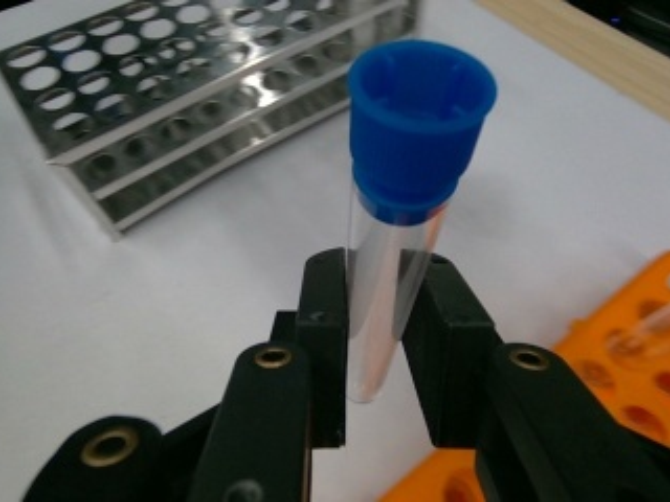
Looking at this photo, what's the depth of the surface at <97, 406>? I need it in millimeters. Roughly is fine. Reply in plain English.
Looking through the camera, the surface at <97, 406> is about 224mm away.

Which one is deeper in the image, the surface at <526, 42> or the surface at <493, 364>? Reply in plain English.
Checking the surface at <493, 364> against the surface at <526, 42>, the farther from the camera turns out to be the surface at <526, 42>.

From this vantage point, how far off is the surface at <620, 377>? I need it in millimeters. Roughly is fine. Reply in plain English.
Seen from the camera, the surface at <620, 377> lies at a depth of 179mm.

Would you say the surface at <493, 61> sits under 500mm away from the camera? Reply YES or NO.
YES.

